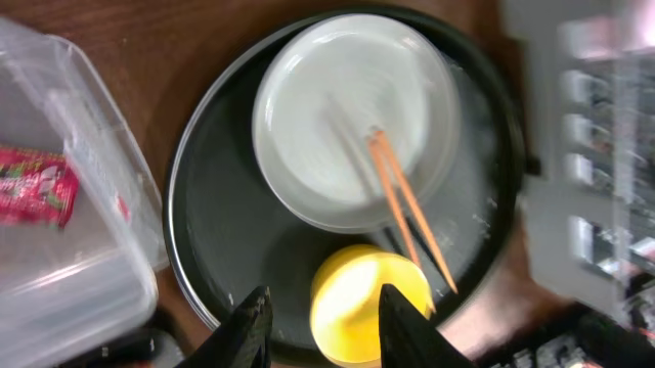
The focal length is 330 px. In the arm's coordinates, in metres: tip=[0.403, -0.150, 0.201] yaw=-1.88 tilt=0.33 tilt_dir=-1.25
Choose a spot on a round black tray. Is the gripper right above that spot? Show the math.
Round black tray: at (242, 245)
Spot straight below the gripper: (264, 166)
Gap right in the image ≈ -0.023 m
Gap up in the image ≈ -0.079 m
Image right, in the arm's axes = (cos(yaw), sin(yaw)) = (cos(-1.88), sin(-1.88)) = (-0.304, -0.953)
Image up, in the arm's axes = (-sin(yaw), cos(yaw)) = (0.953, -0.304)
Move = gap right × image right + gap up × image up = -0.023 × (-0.304, -0.953) + (-0.079) × (0.953, -0.304) = (-0.068, 0.046) m
Goal = tip + move = (0.403, -0.150) + (-0.068, 0.046) = (0.335, -0.104) m
Distance to move = √((-0.068)² + 0.046²) = 0.082 m
Lined up (within 0.02 m)? 0.082 ≥ 0.02, so no
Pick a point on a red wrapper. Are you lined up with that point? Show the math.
Red wrapper: at (39, 184)
Spot straight below the gripper: (264, 166)
Gap right in the image ≈ -0.163 m
Gap up in the image ≈ -0.007 m
Image right, in the arm's axes = (cos(yaw), sin(yaw)) = (cos(-1.88), sin(-1.88)) = (-0.304, -0.953)
Image up, in the arm's axes = (-sin(yaw), cos(yaw)) = (0.953, -0.304)
Move = gap right × image right + gap up × image up = -0.163 × (-0.304, -0.953) + (-0.007) × (0.953, -0.304) = (0.043, 0.157) m
Goal = tip + move = (0.403, -0.150) + (0.043, 0.157) = (0.446, 0.007) m
Distance to move = √(0.043² + 0.157²) = 0.163 m
Lined up (within 0.02 m)? 0.163 ≥ 0.02, so no
